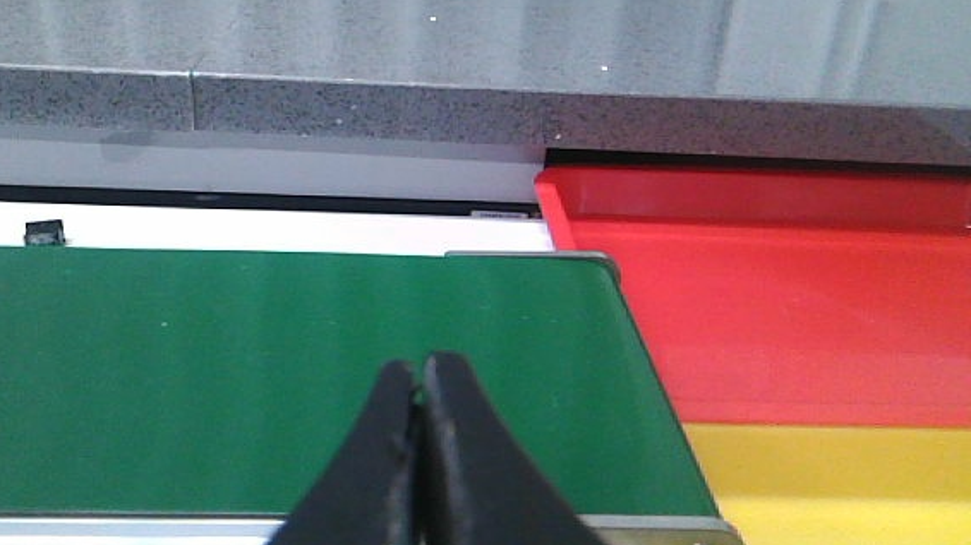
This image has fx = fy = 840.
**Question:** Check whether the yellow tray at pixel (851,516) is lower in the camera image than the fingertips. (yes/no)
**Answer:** yes

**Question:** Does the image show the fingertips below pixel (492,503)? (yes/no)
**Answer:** no

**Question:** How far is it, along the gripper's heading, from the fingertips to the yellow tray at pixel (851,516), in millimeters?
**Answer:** approx. 176 mm

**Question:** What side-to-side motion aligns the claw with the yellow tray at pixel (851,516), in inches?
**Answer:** right by 6.6 in

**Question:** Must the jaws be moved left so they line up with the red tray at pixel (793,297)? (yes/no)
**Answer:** no

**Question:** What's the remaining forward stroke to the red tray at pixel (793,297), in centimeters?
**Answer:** approx. 34.0 cm

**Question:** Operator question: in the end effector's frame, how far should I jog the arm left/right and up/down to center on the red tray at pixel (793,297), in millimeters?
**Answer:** right by 210 mm / down by 157 mm

